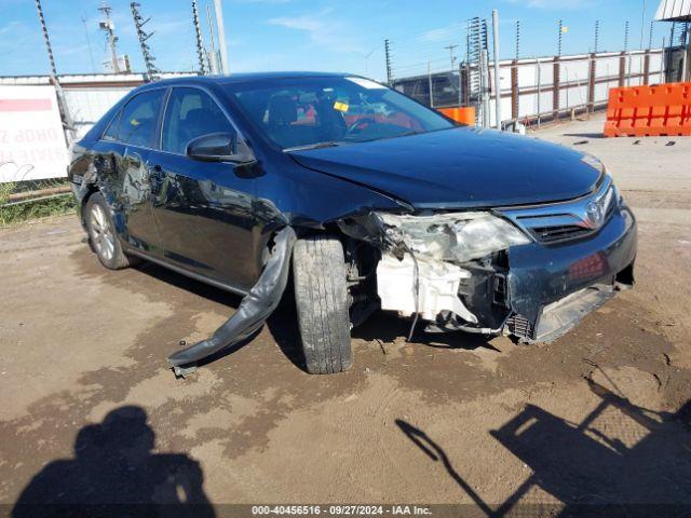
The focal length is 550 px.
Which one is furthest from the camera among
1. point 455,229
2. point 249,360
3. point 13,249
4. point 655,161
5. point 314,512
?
point 655,161

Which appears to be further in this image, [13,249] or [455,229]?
[13,249]

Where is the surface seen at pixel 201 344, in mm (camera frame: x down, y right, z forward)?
(495, -832, 3186)

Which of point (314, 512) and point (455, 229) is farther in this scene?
point (455, 229)

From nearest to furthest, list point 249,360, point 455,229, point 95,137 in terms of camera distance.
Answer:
point 455,229 < point 249,360 < point 95,137

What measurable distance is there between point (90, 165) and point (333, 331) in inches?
132

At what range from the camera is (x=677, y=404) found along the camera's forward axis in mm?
2643

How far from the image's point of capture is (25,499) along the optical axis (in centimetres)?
233

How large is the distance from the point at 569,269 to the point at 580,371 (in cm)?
69

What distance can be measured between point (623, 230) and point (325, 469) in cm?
205

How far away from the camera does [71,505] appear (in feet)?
7.46

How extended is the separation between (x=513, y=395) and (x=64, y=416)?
2366 mm

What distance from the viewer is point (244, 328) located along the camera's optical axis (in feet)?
10.2

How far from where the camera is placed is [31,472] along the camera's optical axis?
2.50 m

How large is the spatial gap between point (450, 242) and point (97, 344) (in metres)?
2.62

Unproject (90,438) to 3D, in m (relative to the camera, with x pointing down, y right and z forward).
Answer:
(0.89, -1.26, 2.72)

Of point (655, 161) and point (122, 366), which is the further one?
point (655, 161)

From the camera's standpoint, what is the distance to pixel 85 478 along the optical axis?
7.98 ft

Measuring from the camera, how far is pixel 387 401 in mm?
2852

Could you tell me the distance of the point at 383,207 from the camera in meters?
2.62

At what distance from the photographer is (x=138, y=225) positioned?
4.40 meters

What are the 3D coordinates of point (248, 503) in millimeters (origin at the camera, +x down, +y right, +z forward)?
(986, -390, 2225)

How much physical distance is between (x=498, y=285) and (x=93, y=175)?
398 cm
